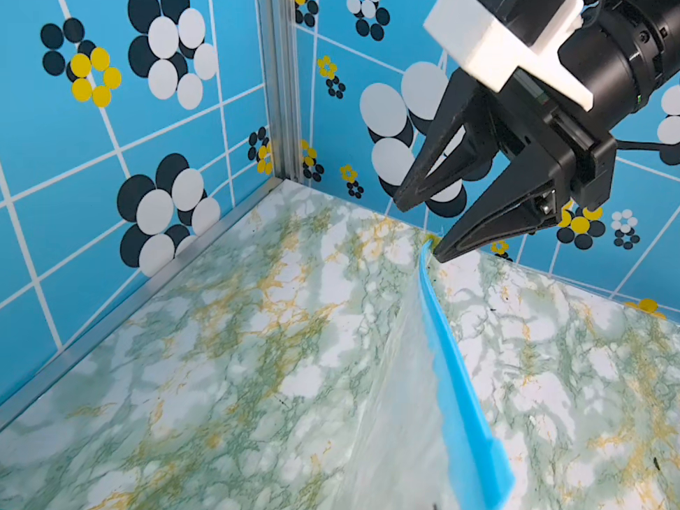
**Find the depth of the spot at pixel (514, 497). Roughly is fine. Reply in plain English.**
It's roughly 44 centimeters from the lens.

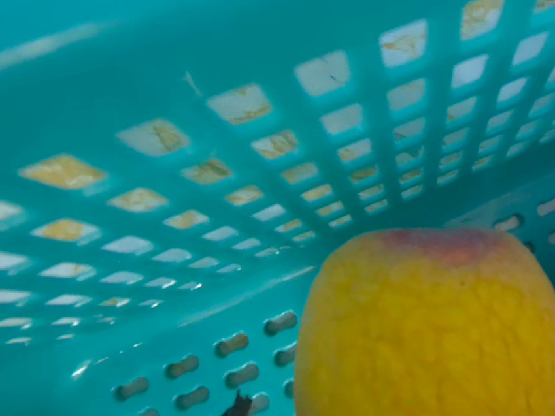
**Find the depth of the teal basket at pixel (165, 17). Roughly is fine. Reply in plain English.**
It's roughly 5 centimeters from the lens.

